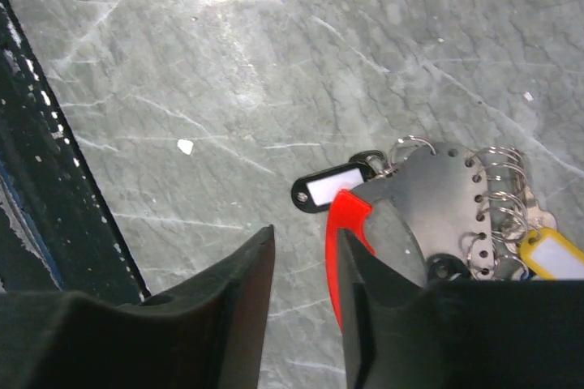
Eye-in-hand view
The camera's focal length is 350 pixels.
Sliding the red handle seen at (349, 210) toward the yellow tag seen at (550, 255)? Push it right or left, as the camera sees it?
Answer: Right
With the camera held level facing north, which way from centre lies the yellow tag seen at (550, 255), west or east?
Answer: East
